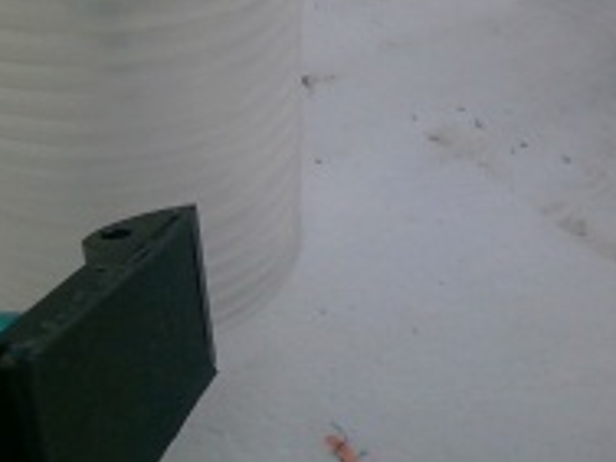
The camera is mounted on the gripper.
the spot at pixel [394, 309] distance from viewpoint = 16.2 cm.
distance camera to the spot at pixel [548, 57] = 25.7 cm.
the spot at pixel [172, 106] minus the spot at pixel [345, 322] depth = -3.8 cm.
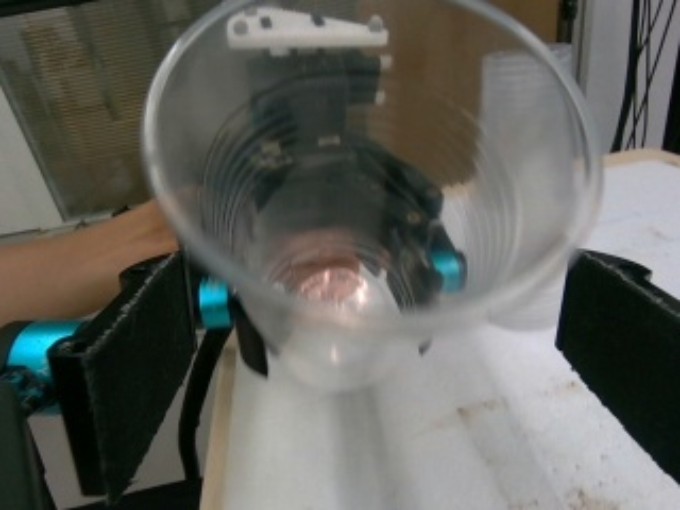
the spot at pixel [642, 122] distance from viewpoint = 117.5 cm.
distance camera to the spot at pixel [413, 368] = 31.1 cm.
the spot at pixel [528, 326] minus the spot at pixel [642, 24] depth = -77.7 cm.
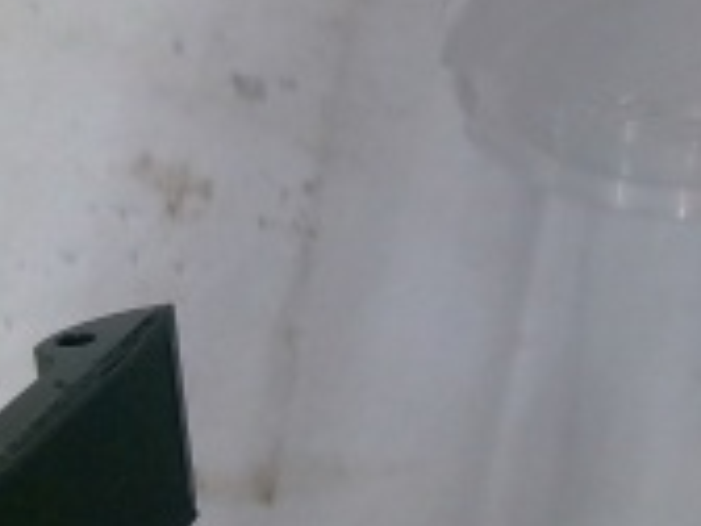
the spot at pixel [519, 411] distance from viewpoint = 20.2 cm.
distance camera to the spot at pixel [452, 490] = 19.9 cm.
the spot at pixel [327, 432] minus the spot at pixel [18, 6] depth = -4.1 cm.
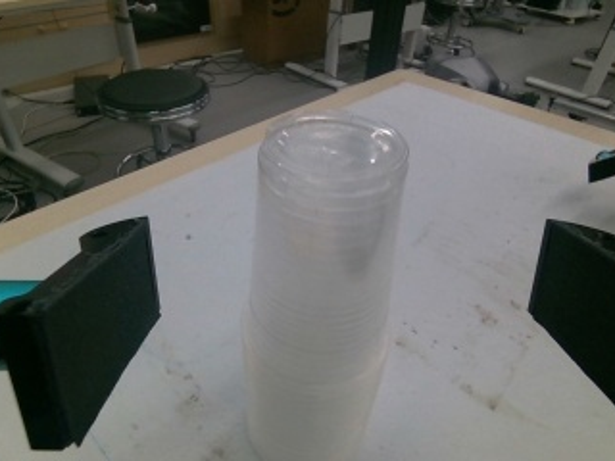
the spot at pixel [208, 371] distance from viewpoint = 27.2 cm.
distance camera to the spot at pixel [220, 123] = 197.0 cm.
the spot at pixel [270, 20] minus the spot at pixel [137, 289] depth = 229.2 cm.
